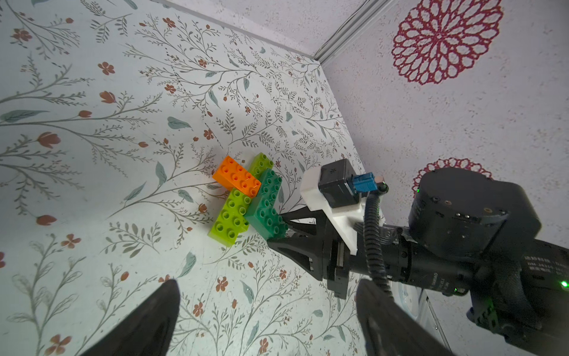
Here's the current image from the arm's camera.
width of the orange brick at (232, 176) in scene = 4 centimeters.
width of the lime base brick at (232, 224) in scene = 4 centimeters.
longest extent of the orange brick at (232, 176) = 6 centimeters.
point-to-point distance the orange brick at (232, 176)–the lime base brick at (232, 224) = 6 centimeters.
